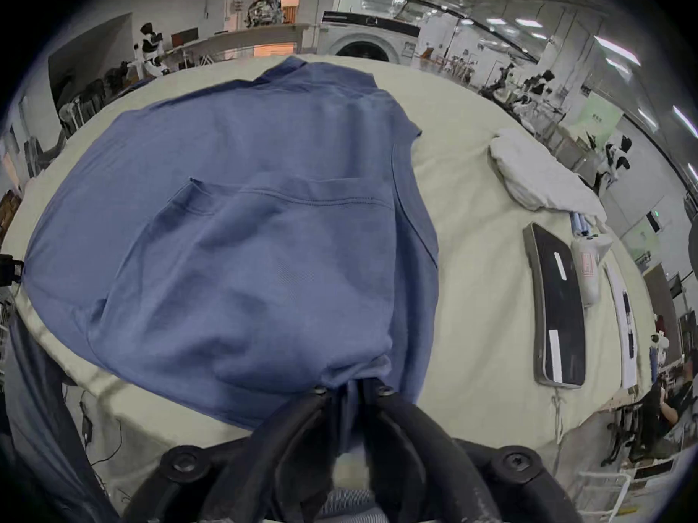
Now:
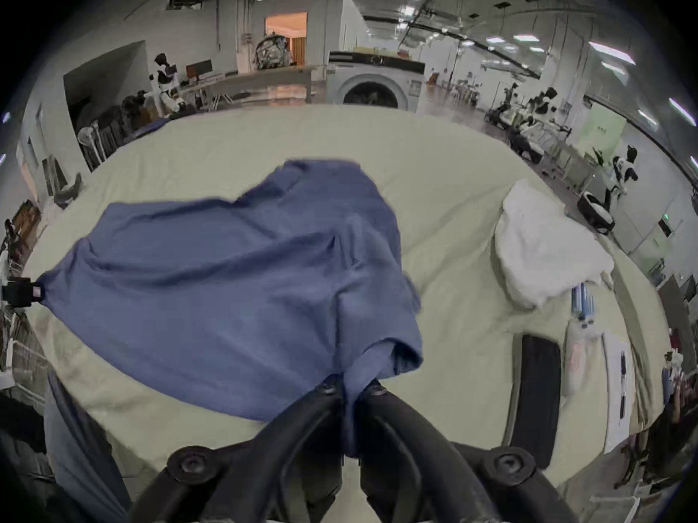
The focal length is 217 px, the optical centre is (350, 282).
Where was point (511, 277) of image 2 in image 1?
[511, 175]
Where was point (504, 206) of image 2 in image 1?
[499, 133]
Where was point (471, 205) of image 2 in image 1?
[465, 125]
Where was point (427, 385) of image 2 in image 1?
[439, 247]
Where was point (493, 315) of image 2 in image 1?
[498, 202]
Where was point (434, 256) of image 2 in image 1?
[431, 146]
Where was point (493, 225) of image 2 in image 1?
[489, 141]
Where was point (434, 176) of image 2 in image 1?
[427, 102]
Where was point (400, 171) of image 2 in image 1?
[393, 93]
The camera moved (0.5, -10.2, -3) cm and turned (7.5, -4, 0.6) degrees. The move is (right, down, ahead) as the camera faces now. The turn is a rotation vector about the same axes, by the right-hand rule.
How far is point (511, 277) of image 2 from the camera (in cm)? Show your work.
In image 1: (511, 175)
Lens distortion: too large to triangulate
Depth ≈ 22.5 cm
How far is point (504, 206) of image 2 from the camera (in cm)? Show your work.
In image 1: (499, 133)
Lens distortion: too large to triangulate
Depth ≈ 33.1 cm
